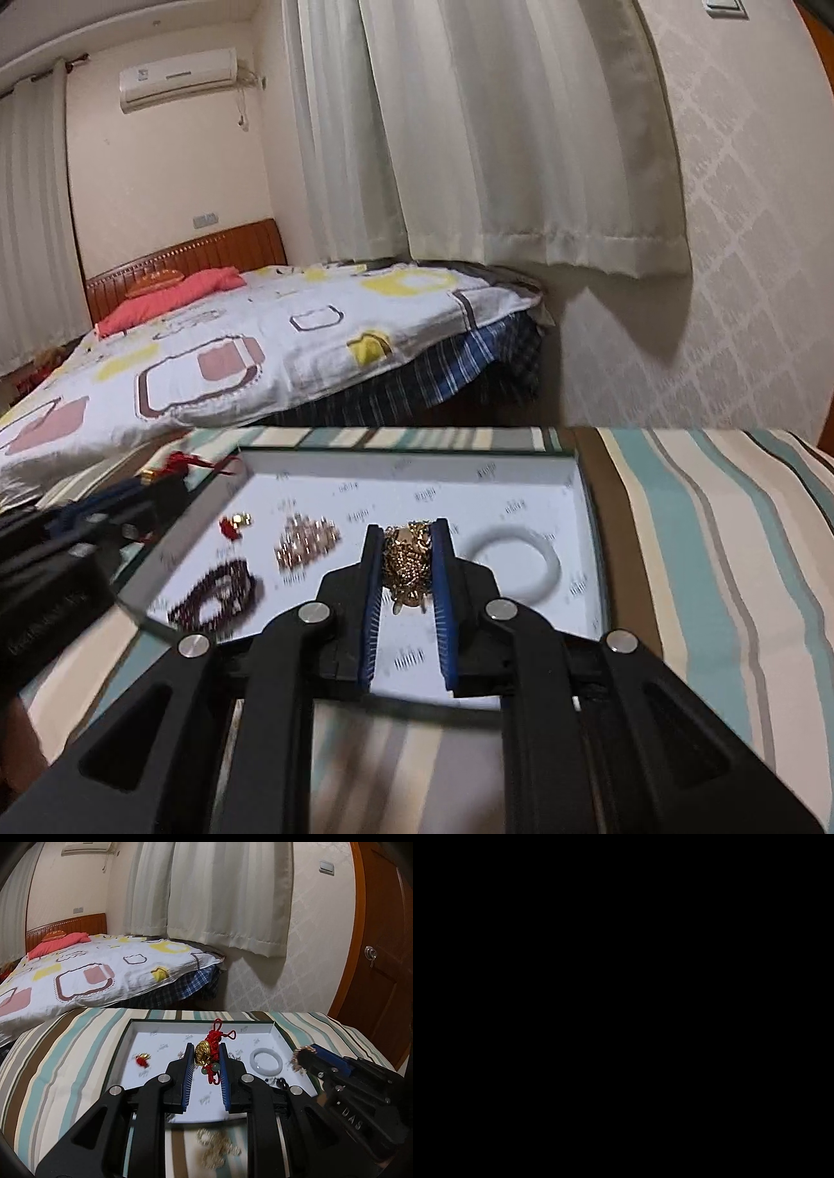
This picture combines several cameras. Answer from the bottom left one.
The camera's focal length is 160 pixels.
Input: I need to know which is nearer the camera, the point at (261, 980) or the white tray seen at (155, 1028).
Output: The white tray seen at (155, 1028)
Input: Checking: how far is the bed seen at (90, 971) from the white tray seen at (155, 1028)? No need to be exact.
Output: 47 cm
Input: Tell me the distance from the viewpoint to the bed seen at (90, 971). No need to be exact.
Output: 52 cm
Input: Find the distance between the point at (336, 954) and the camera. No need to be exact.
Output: 56 cm
